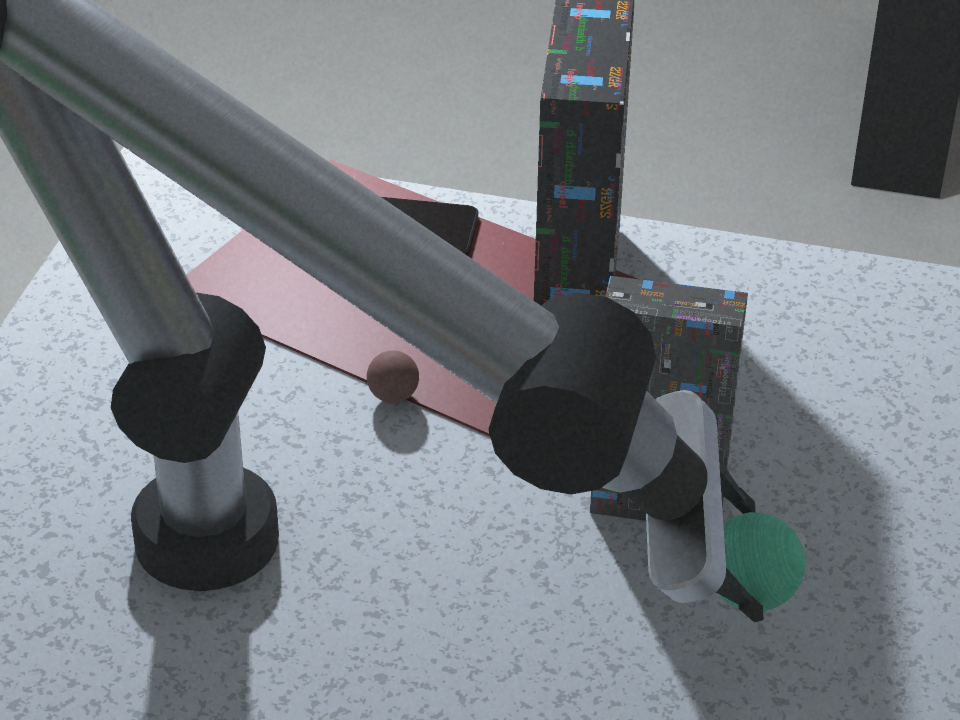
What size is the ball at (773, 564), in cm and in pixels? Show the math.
Actual size ≈ 6.0 cm
Edge pixels: (733, 518), (796, 590)
Apparent size = sqrt((796 - 733)^2 + (590 - 518)^2) = 96 px
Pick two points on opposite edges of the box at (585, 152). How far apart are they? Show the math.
Actual size ≈ 6.2 cm
Edge pixels: (539, 149), (624, 155)
Apparent size = sqrt((624 - 539)^2 + (155 - 149)^2) = 85 px
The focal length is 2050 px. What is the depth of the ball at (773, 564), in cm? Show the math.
Depth = focal length * actual size / apparent size = 2050 * 6.0 / 96 = 128.1 cm
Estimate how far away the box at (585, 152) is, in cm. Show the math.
Depth = focal length * actual size / apparent size = 2050 * 6.2 / 85 = 149.5 cm
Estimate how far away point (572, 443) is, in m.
1.104
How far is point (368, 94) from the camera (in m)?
3.218
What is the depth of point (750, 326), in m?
1.633
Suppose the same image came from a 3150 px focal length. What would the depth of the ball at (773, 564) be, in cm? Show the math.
Depth = focal length * actual size / apparent size = 3150 * 6.0 / 96 = 196.9 cm
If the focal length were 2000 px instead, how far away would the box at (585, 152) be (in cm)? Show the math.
Depth = focal length * actual size / apparent size = 2000 * 6.2 / 85 = 145.9 cm
